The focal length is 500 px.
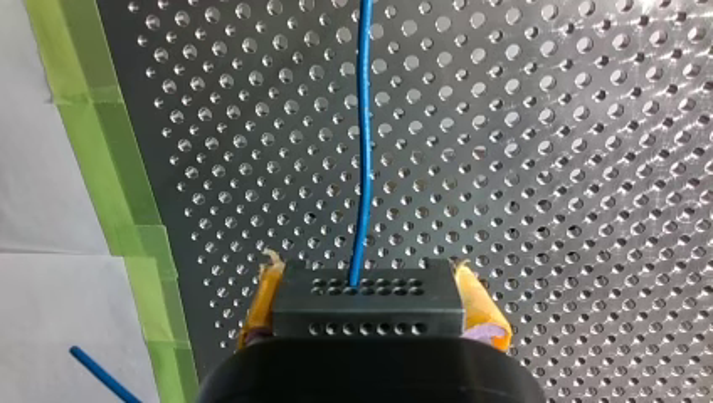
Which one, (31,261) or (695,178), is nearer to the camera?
(695,178)

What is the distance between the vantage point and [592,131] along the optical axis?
31.5 cm

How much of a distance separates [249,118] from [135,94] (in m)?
0.079

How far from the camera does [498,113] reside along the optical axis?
31.7 centimetres

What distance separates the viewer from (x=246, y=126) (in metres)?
0.341

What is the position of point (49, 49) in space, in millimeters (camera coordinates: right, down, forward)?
(-204, -110, 335)

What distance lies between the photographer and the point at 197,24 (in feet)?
1.041

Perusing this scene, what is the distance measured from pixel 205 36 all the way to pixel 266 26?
40mm

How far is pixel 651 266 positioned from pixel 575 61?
154mm

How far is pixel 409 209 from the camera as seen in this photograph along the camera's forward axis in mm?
351

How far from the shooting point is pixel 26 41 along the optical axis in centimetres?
33.5

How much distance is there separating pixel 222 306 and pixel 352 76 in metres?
0.210

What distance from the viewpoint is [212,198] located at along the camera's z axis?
366mm

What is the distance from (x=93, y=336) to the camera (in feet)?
1.443

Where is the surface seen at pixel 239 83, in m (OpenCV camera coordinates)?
(-0.077, -0.086, 0.329)

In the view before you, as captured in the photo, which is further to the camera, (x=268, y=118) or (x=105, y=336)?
(x=105, y=336)

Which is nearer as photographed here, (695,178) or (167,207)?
(695,178)
